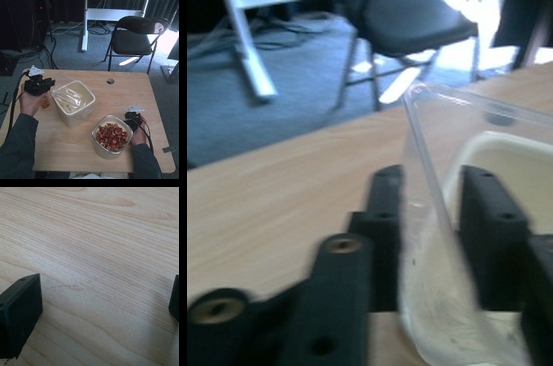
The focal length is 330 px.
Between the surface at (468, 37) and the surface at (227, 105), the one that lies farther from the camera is the surface at (227, 105).
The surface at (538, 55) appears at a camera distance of five feet.
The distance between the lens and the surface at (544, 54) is five feet.
